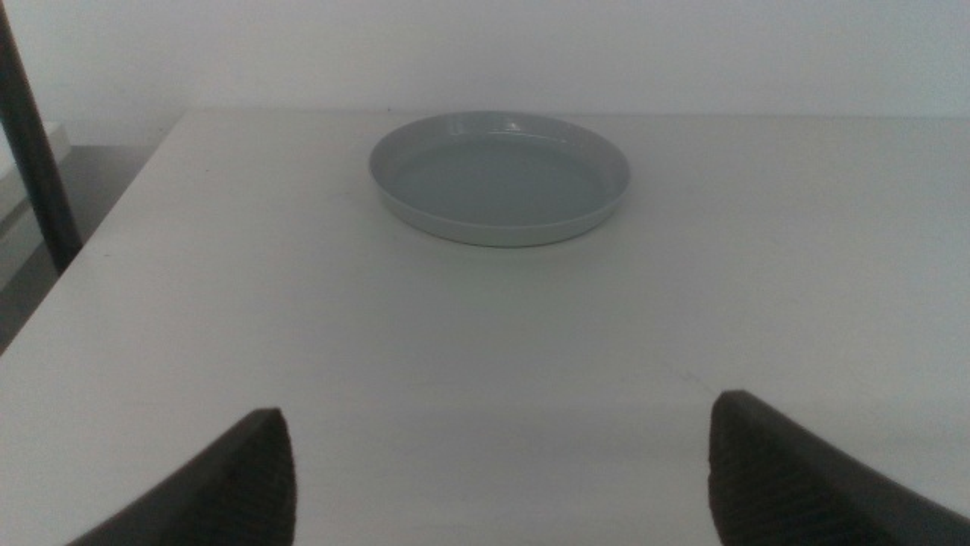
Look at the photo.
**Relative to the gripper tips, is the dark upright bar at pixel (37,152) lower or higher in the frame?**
higher

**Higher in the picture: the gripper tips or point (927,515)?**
the gripper tips

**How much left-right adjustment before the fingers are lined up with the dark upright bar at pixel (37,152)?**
left 254 millimeters

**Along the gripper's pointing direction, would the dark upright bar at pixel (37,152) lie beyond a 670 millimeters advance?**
no

